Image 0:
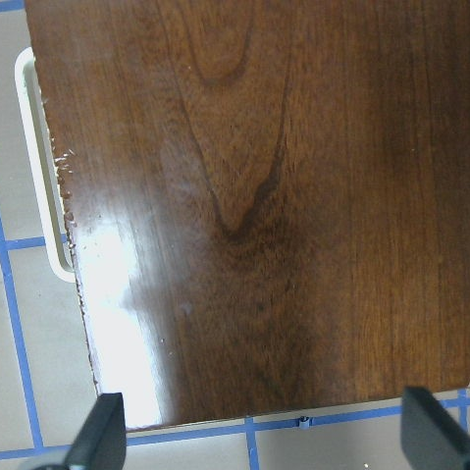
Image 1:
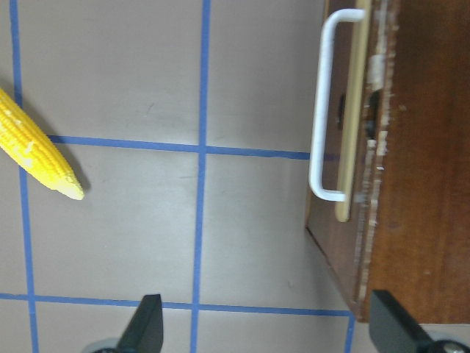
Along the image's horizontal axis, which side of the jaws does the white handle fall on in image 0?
left
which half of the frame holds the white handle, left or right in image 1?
right
